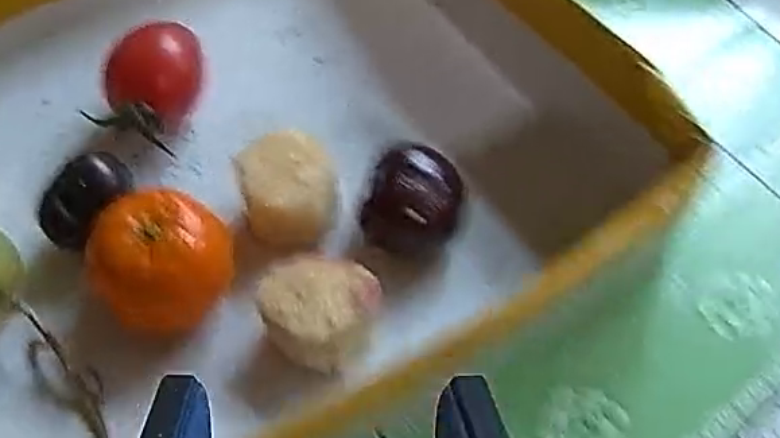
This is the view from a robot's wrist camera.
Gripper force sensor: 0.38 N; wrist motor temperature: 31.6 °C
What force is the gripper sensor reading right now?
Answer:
The gripper force sensor reads 0.38 N.
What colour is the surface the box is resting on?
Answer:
The surface under the box is light green.
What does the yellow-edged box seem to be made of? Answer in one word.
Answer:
Cardboard
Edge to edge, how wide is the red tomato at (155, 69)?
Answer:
3.0cm
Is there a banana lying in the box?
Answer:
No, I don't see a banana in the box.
